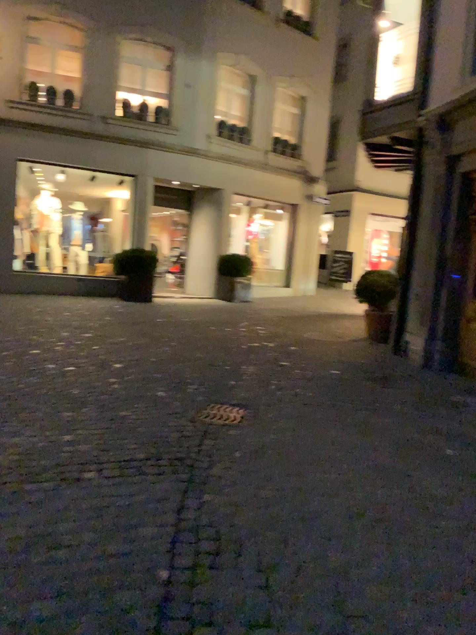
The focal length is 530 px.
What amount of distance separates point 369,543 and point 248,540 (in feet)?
1.88

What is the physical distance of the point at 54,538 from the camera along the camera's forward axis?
7.58 ft

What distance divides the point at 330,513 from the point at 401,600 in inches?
27.6

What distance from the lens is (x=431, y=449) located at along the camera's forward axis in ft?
12.3

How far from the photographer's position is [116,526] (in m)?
2.48

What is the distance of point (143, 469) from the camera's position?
314cm

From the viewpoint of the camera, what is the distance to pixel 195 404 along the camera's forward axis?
4.56 meters

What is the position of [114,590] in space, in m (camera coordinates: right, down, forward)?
(-0.47, 1.08, 2.03)

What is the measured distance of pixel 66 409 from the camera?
4.01 meters

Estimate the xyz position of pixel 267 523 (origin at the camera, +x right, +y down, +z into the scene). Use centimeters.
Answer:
(15, 106, 261)

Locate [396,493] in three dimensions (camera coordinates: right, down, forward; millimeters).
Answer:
(917, 1051, 3023)

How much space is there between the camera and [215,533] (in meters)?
2.50

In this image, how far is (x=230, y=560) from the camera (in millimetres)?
2283

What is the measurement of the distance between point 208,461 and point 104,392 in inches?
62.6

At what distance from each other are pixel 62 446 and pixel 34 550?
1.16m

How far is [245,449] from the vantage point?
11.8 ft
